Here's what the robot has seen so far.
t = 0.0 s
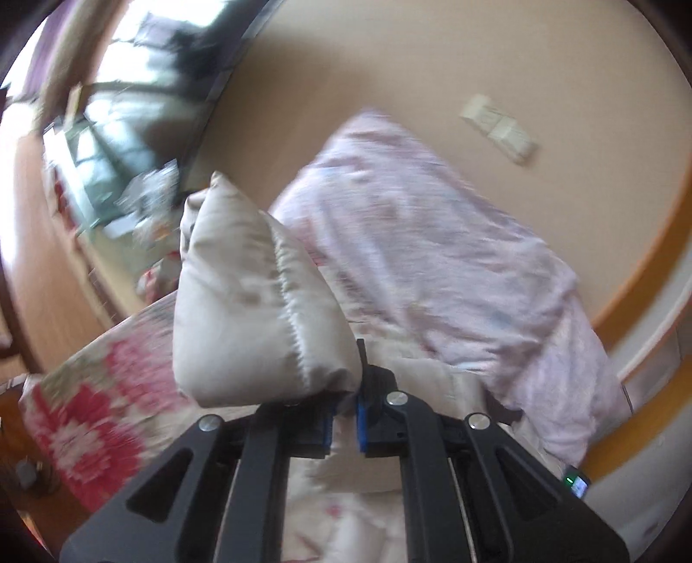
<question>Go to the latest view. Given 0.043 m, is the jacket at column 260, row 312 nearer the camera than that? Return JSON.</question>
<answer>{"value": false}</answer>
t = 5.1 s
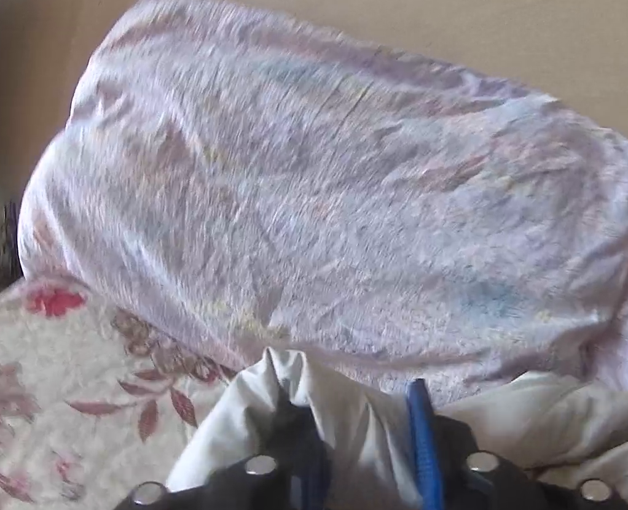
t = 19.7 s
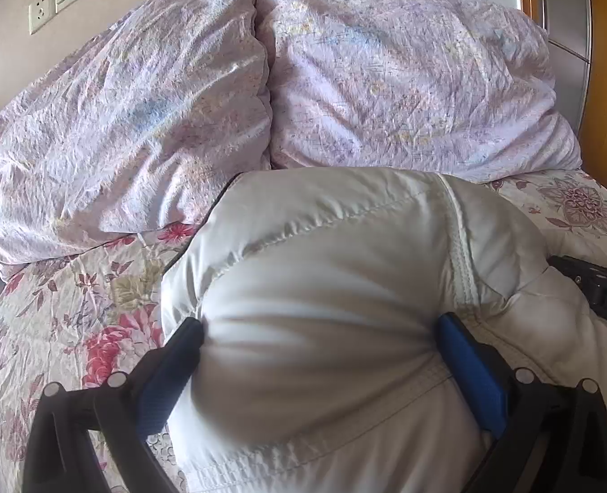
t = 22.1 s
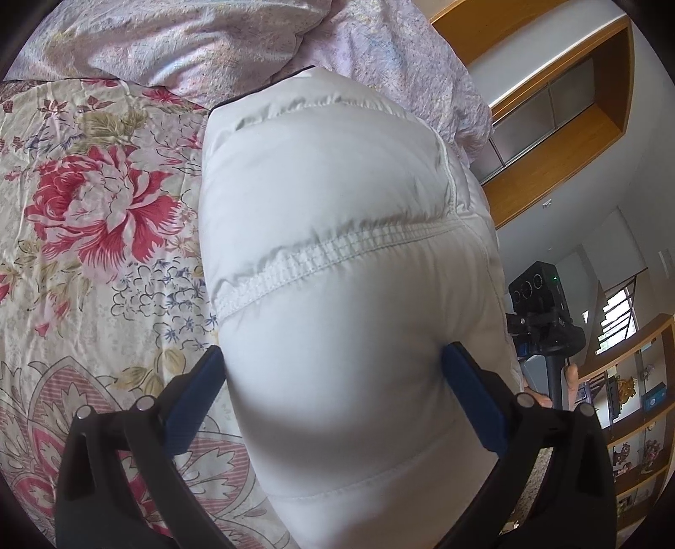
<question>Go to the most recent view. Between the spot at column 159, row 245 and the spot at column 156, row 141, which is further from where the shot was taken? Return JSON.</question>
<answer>{"value": "spot at column 156, row 141"}</answer>
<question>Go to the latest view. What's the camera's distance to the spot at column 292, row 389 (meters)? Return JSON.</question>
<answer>{"value_m": 0.088}</answer>
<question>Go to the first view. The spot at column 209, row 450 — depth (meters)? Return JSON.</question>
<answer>{"value_m": 0.050}</answer>
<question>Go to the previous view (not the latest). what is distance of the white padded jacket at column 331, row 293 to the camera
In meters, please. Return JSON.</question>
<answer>{"value_m": 0.094}</answer>
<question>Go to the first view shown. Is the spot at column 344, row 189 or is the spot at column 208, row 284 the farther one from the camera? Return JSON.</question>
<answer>{"value": "spot at column 344, row 189"}</answer>
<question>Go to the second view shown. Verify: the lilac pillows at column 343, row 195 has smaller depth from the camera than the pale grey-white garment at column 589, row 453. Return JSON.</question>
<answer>{"value": false}</answer>
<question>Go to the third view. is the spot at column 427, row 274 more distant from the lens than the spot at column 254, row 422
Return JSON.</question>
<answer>{"value": true}</answer>
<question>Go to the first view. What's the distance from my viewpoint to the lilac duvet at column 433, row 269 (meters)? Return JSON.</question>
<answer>{"value_m": 0.494}</answer>
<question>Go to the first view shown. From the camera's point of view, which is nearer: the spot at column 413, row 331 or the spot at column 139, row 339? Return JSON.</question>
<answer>{"value": "spot at column 139, row 339"}</answer>
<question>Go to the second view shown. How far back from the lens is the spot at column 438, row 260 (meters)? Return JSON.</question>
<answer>{"value_m": 0.295}</answer>
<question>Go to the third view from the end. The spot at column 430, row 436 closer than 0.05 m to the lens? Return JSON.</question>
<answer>{"value": false}</answer>
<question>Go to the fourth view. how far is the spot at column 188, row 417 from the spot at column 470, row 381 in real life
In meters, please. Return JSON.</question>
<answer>{"value_m": 0.100}</answer>
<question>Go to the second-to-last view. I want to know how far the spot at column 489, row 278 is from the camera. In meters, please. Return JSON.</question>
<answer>{"value_m": 0.101}</answer>
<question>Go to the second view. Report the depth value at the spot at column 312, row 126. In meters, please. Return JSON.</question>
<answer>{"value_m": 0.299}</answer>
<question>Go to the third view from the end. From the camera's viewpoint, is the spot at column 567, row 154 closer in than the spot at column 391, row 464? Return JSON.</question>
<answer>{"value": false}</answer>
